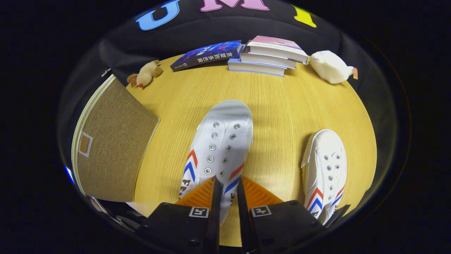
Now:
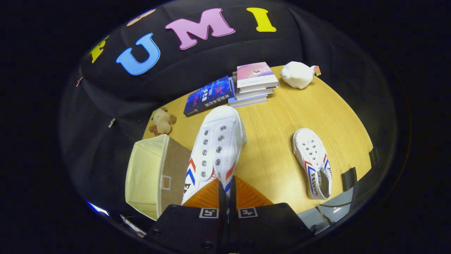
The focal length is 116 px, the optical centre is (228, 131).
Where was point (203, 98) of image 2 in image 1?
[199, 53]
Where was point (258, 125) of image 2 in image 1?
[258, 100]
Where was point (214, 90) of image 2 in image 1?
[216, 47]
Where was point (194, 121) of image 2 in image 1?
[178, 77]
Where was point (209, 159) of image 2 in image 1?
moved
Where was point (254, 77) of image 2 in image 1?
[275, 44]
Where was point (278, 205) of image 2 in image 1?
on the gripper
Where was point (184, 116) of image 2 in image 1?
[171, 70]
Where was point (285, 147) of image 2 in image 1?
[289, 151]
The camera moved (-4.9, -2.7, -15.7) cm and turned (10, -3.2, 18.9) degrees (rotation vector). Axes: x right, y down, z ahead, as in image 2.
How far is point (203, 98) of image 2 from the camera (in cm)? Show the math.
Same point in image 1: (199, 53)
Lens distortion: too large to triangulate
Depth ~ 50.7 cm
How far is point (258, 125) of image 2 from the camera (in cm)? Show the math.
Same point in image 1: (258, 100)
Lens distortion: too large to triangulate
Depth ~ 39.6 cm
